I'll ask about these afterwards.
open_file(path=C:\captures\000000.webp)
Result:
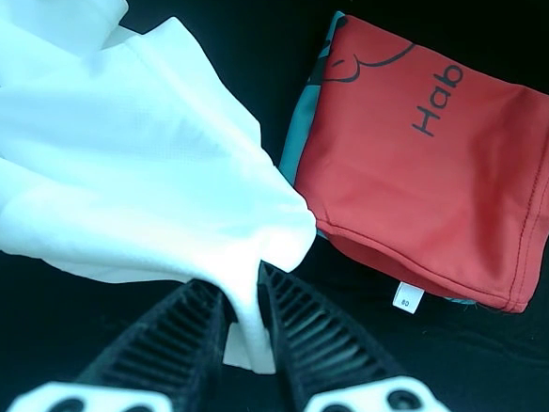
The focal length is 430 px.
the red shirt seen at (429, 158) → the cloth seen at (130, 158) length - 7.0 inches.
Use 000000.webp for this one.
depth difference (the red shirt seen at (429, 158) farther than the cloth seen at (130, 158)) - 3.7 inches.
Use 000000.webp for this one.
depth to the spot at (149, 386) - 3.2 inches.
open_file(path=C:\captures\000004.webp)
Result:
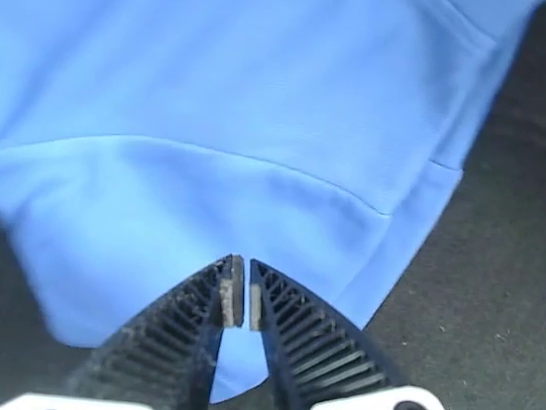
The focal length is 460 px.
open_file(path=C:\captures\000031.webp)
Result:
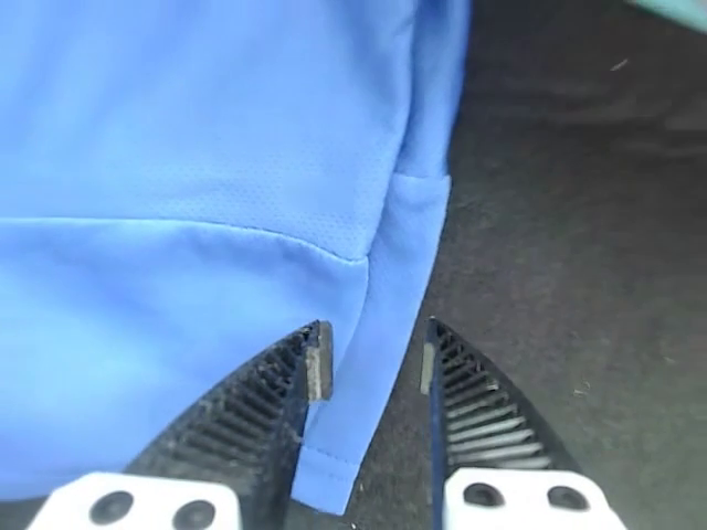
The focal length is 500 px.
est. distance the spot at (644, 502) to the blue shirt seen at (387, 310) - 4.8 inches.
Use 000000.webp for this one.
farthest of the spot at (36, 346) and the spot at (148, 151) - The spot at (36, 346).
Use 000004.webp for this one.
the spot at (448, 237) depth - 7.5 inches.
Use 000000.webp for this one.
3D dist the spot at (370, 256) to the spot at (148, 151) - 5.3 inches.
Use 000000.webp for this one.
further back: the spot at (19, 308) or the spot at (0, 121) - The spot at (19, 308).
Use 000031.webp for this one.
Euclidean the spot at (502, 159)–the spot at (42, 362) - 5.5 inches.
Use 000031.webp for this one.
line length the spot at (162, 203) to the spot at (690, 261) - 6.0 inches.
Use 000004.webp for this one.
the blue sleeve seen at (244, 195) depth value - 7.0 inches.
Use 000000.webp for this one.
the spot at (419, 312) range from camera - 11.2 inches.
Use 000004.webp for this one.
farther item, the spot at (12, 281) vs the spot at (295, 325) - The spot at (12, 281).
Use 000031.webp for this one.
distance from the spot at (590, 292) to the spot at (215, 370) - 4.4 inches.
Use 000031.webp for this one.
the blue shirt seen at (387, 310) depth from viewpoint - 5.4 inches.
